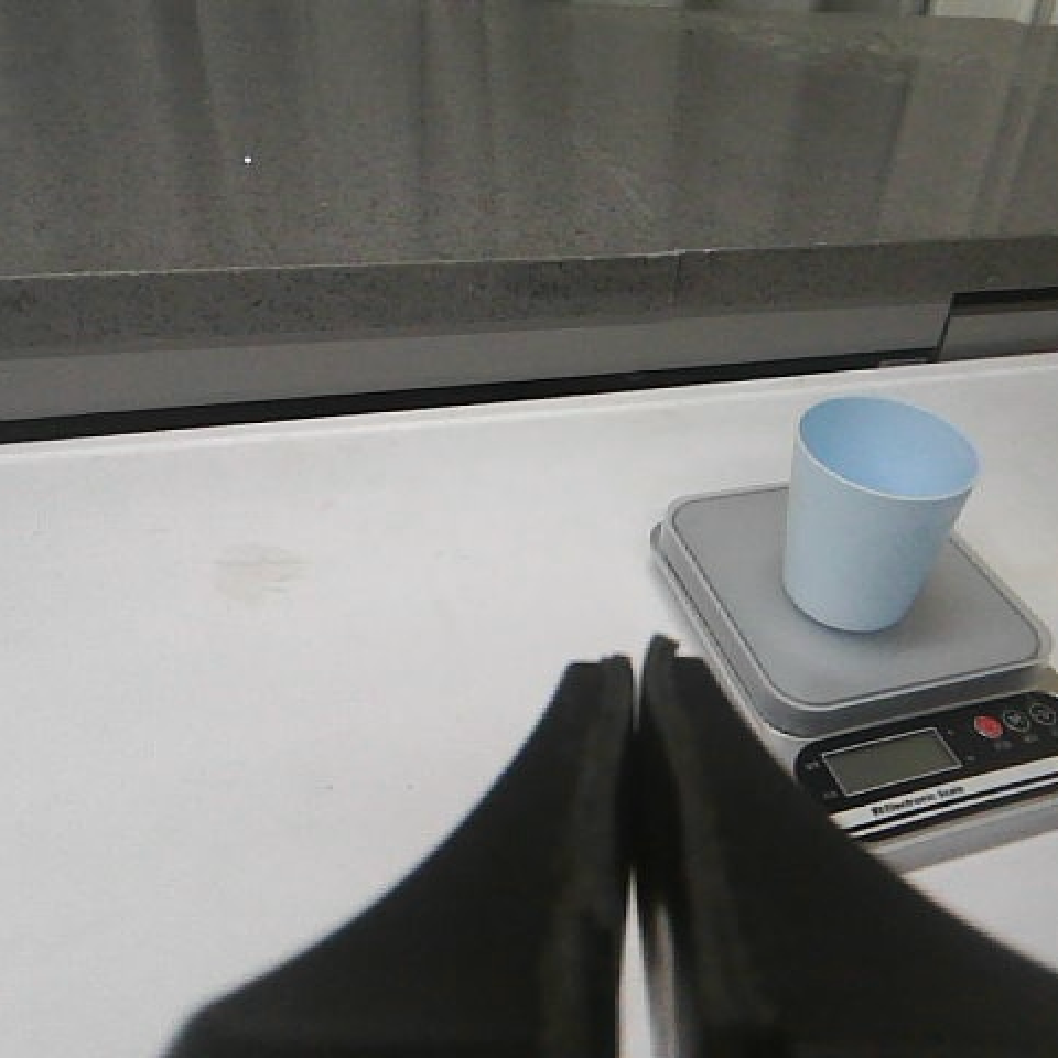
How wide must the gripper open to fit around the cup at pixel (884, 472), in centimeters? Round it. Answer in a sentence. The estimated width of the cup at pixel (884, 472) is 7 centimeters.
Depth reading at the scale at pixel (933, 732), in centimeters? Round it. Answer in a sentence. The estimated depth of the scale at pixel (933, 732) from the camera is 45 centimeters.
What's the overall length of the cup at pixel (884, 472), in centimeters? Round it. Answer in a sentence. The longest visible dimension of the cup at pixel (884, 472) is 10 centimeters.
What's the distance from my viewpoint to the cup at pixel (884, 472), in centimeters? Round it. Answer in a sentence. Seen from the camera, the cup at pixel (884, 472) lies at a depth of 48 centimeters.
